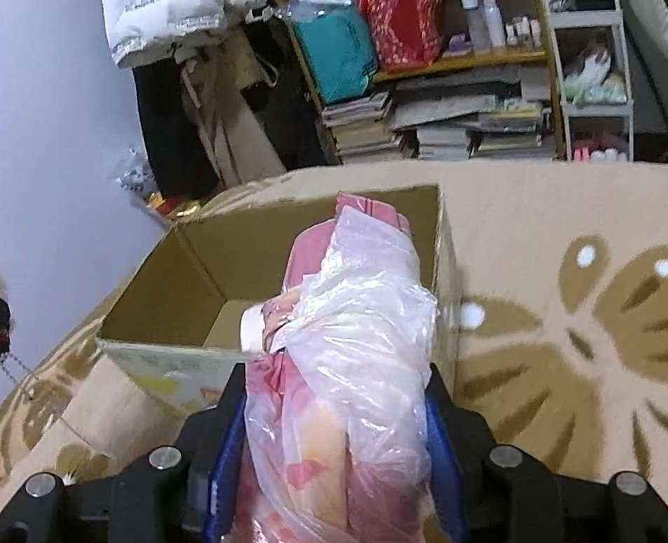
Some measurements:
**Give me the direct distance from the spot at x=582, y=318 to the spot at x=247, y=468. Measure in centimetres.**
29.2 cm

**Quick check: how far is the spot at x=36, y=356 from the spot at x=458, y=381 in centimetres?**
128.8 cm

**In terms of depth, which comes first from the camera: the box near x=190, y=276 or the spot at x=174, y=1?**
the box near x=190, y=276

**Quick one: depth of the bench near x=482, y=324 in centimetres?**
not in the image

